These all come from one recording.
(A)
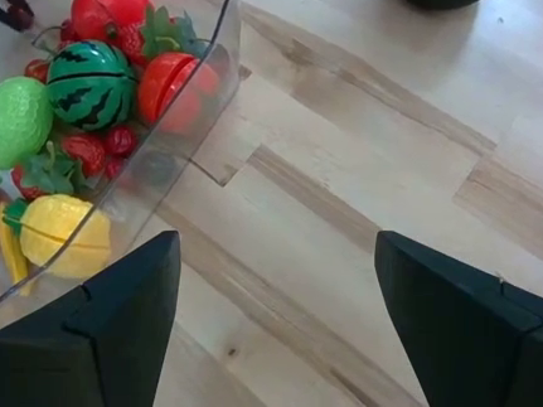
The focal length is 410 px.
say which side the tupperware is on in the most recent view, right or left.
Left.
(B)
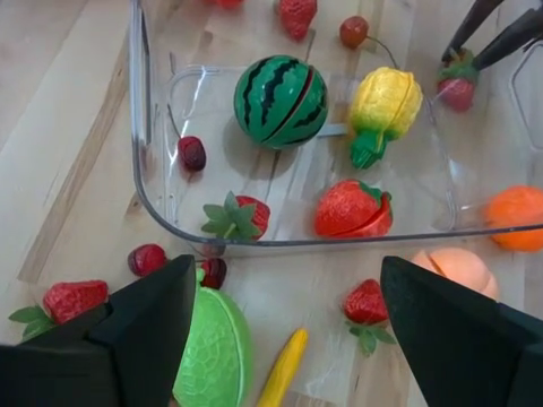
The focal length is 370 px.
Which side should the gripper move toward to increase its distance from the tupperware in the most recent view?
Left.
